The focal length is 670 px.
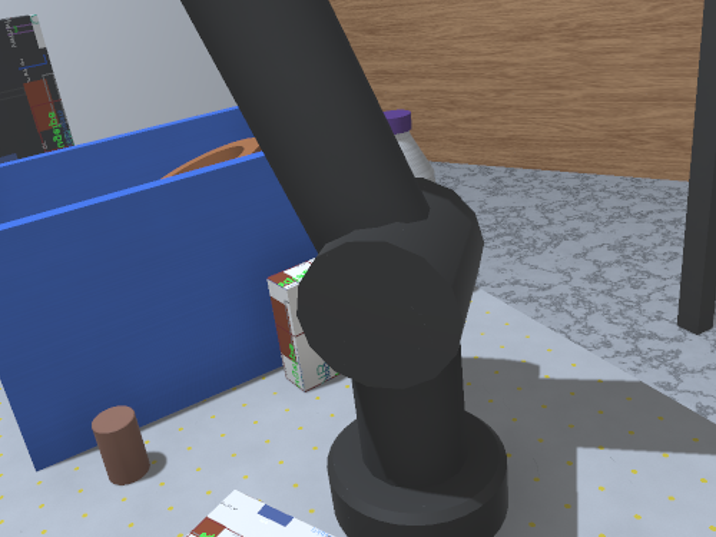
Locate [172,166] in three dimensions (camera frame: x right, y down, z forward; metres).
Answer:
(-0.176, -0.097, 0.626)

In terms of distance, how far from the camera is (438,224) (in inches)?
12.22

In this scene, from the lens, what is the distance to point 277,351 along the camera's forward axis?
0.529 metres

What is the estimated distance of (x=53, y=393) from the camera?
43.8 centimetres

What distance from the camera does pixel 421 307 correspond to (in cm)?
29.0

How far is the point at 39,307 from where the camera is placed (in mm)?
416

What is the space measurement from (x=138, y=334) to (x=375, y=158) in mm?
250

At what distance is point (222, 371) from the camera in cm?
50.6

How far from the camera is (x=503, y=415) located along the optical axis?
1.489 ft

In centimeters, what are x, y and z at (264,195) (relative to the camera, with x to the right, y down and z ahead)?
(-6.8, -5.3, 48.0)

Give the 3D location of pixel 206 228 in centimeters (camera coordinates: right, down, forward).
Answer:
(-10.6, -2.8, 46.3)

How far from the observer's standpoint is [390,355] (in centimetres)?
30.5

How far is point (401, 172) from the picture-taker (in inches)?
11.88
